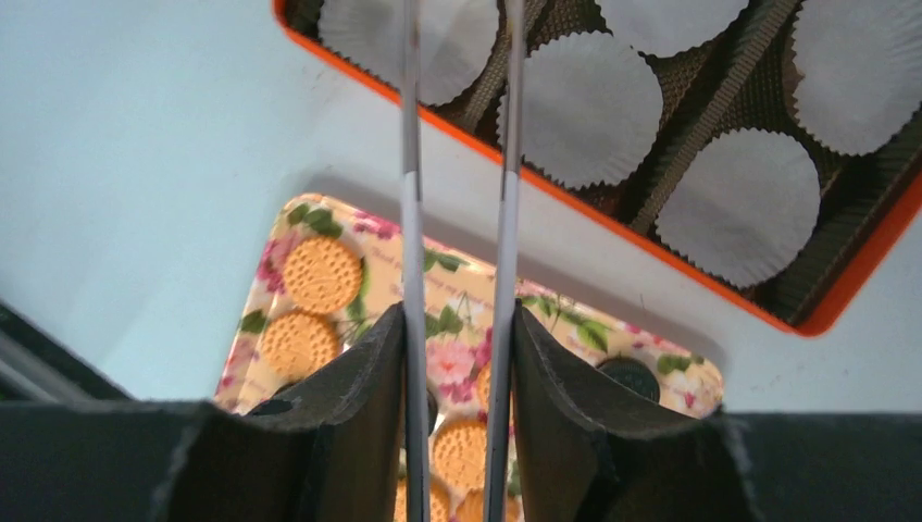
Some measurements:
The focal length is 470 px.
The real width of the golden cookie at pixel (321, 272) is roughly 4.6 centimetres.
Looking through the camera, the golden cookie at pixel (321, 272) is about 28.7 centimetres away.
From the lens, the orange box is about 23.0 centimetres away.
